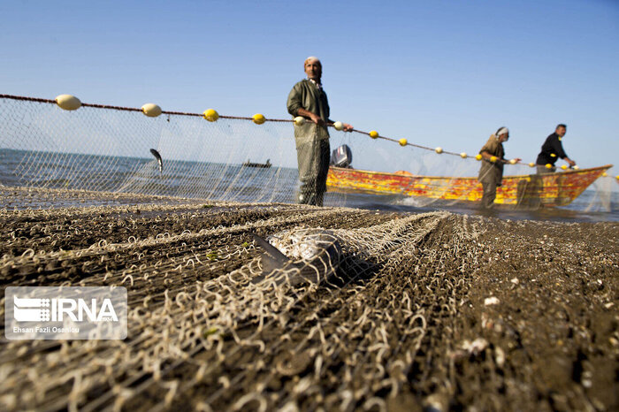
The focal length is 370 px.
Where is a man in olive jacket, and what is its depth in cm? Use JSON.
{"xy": [312, 133], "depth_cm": 424.5}
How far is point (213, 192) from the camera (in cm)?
530.5
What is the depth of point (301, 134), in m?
4.33
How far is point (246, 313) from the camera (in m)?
1.59
